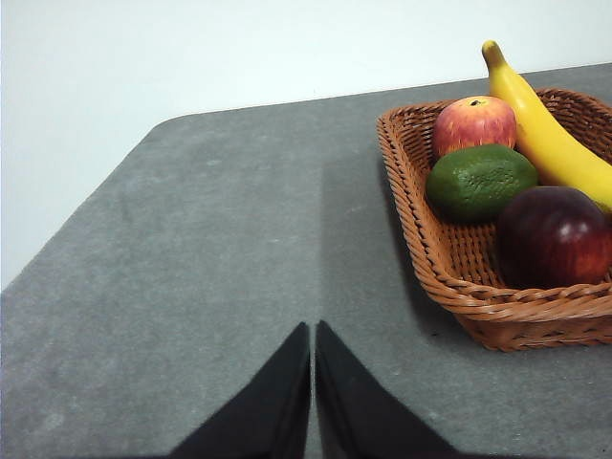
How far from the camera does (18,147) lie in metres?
0.745

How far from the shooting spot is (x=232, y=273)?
0.342 metres

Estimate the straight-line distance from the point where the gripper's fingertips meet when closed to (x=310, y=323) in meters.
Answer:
0.166

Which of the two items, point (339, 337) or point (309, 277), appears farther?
point (309, 277)

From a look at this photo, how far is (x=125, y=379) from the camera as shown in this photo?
266 millimetres

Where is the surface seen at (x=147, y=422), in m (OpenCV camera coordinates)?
(-0.091, 0.105, 0.239)

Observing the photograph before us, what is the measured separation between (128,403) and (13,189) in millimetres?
705

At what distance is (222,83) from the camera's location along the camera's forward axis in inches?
27.33

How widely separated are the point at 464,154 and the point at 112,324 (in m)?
0.283

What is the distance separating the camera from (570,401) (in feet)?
0.719

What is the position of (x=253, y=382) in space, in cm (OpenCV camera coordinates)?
(-1.2, 3.1, 8.9)

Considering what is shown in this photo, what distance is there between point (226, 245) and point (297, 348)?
283mm

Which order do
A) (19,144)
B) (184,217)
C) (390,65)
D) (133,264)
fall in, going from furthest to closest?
1. (19,144)
2. (390,65)
3. (184,217)
4. (133,264)

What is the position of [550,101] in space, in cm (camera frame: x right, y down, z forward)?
(22.3, -12.1, 41.1)

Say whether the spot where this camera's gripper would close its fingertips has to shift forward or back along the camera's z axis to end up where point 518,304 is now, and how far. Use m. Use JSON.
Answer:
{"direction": "forward", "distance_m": 0.074}

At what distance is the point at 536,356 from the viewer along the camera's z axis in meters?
0.244

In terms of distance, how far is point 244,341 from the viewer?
0.918ft

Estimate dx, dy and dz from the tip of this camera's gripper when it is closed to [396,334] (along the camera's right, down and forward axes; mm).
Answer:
(51, 35, 146)

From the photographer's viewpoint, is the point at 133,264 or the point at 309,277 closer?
the point at 309,277

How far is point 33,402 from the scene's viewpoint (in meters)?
0.260

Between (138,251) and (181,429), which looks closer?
(181,429)

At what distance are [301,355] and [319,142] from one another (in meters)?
0.473

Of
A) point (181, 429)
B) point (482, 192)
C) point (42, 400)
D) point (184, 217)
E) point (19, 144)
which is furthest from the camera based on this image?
point (19, 144)

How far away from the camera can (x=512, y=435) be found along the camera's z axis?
209mm

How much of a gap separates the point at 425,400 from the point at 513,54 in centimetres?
62.8

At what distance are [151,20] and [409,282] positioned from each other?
0.579 metres

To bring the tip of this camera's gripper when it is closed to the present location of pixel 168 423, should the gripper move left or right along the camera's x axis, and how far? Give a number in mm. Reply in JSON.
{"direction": "left", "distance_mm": 79}
